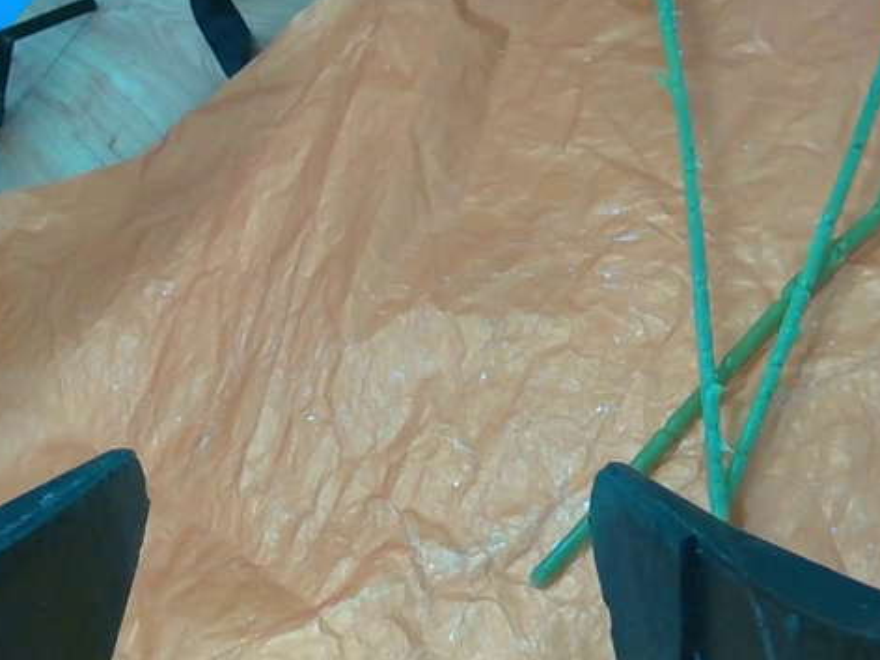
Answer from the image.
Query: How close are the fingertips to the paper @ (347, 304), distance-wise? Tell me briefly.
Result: Estimated at 7.5 inches.
